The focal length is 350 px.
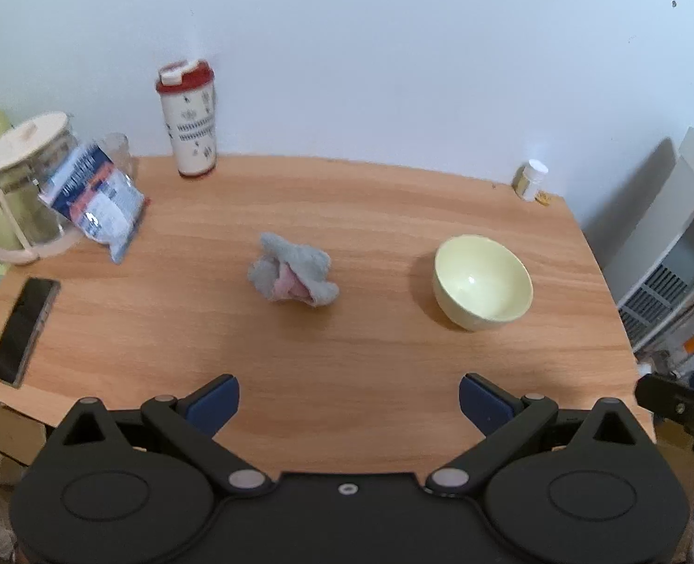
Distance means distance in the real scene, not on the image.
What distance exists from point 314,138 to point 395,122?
13.1 cm

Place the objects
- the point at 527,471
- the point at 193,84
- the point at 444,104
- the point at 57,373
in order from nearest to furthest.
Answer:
the point at 527,471, the point at 57,373, the point at 193,84, the point at 444,104

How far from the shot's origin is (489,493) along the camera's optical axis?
0.051m

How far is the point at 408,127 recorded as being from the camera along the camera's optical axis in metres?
0.504

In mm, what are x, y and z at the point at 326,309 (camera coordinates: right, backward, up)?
(-22, -376, -30)

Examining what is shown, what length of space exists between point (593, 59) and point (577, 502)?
59.8 centimetres

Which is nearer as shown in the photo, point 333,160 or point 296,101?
point 296,101

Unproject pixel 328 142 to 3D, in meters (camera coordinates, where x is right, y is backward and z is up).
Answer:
(-0.030, -0.533, 0.226)

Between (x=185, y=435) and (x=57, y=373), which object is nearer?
(x=185, y=435)

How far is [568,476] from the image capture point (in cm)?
5.0

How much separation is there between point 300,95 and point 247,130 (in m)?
0.108

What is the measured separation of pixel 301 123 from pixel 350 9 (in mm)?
202

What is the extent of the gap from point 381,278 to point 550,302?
234 mm

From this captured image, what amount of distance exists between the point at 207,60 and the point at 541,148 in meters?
0.557

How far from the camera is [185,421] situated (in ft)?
0.251

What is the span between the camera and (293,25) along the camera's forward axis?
14.96 inches

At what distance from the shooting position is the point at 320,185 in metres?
0.511

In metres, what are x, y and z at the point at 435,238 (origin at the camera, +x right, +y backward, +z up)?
(0.119, -0.461, 0.060)

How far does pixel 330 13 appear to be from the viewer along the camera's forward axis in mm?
366

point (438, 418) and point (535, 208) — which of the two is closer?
point (438, 418)

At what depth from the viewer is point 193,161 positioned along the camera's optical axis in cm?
47.9

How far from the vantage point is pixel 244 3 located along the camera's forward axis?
1.138 ft

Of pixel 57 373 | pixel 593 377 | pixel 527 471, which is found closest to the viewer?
pixel 527 471
